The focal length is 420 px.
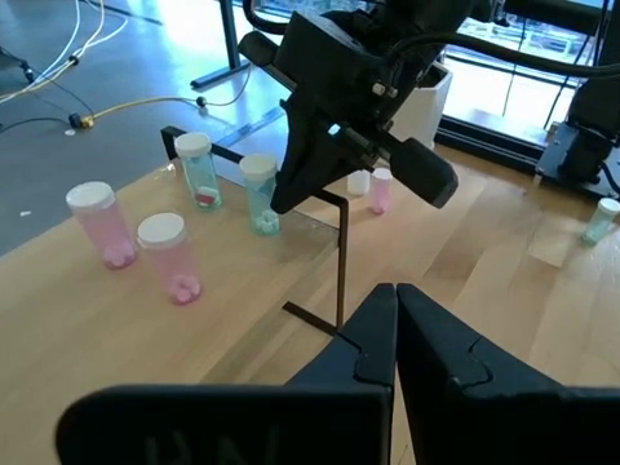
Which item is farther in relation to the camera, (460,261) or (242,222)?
(460,261)

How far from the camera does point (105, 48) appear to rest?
3422 millimetres

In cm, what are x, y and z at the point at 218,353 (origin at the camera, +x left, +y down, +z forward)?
(5.6, 7.5, 26.7)

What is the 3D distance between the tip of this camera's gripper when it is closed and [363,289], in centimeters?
38.6

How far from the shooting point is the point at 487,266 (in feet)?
1.674

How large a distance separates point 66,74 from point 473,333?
3605mm

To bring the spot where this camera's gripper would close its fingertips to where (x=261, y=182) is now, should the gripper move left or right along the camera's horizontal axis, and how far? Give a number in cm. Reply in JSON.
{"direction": "left", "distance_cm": 5.7}

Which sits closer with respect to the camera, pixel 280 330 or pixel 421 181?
pixel 421 181

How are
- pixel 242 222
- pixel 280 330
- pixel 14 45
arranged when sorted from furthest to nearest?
pixel 14 45 > pixel 280 330 > pixel 242 222

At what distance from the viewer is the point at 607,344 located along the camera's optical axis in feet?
1.372

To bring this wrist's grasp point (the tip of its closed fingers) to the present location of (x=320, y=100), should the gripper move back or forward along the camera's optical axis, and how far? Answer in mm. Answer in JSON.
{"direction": "forward", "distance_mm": 160}

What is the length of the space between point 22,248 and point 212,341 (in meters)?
0.178

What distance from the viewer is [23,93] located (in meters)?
2.840

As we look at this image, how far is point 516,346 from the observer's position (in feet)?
1.386

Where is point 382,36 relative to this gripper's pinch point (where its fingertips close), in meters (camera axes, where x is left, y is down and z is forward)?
(-0.026, -0.148, 0.162)

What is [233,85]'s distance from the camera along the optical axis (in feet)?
9.689

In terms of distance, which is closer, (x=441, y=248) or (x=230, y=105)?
(x=441, y=248)

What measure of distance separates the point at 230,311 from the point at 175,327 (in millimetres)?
36

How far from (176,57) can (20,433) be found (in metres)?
3.471

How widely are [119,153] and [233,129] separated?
0.618 metres

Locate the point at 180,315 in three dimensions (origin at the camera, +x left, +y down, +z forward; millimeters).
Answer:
(86, 56, 290)

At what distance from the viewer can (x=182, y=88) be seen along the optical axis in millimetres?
2888

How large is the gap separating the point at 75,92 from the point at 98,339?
3.077 metres

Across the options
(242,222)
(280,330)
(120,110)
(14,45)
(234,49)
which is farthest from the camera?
(14,45)

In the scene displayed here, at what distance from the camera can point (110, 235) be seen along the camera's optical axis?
306mm

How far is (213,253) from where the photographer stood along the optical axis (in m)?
0.332

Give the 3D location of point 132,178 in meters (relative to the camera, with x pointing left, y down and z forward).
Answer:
(0.863, -0.262, 2.150)
